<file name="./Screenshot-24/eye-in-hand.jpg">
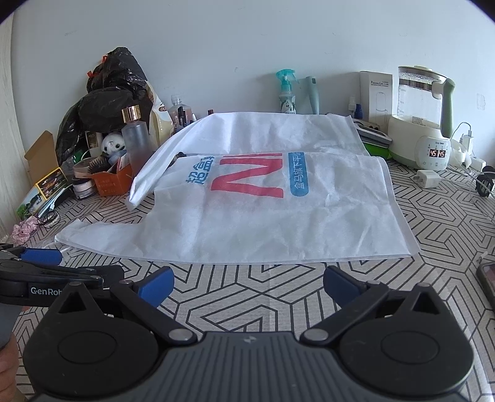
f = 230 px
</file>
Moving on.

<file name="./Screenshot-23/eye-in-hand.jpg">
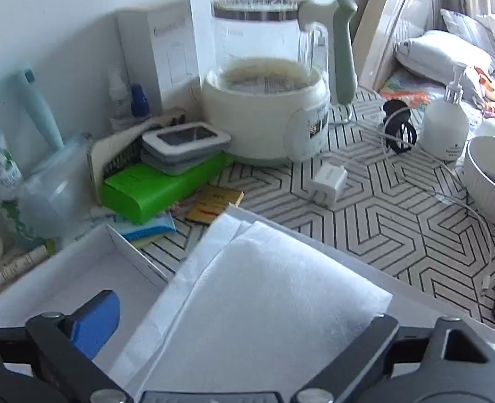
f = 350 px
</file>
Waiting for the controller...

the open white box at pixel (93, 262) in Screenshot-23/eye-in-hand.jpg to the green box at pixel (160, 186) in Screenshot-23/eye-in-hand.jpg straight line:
10.4 centimetres
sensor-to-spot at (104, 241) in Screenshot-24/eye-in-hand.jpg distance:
30.9 centimetres
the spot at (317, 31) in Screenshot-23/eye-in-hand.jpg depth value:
36.3 centimetres
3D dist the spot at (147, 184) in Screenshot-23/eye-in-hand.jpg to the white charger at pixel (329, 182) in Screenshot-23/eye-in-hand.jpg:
20.1 centimetres
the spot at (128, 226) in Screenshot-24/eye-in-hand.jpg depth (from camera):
34.9 centimetres
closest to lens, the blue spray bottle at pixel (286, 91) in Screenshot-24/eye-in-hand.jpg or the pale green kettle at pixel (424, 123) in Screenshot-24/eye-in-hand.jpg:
The pale green kettle
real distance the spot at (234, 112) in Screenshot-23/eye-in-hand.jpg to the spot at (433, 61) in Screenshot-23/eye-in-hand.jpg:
107.9 centimetres
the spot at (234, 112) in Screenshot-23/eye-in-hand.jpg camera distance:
40.5 centimetres
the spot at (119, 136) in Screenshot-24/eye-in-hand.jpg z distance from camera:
46.0 centimetres
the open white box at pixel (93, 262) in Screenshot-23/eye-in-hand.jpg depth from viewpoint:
32.6 centimetres
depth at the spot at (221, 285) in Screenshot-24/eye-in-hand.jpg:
23.5 centimetres
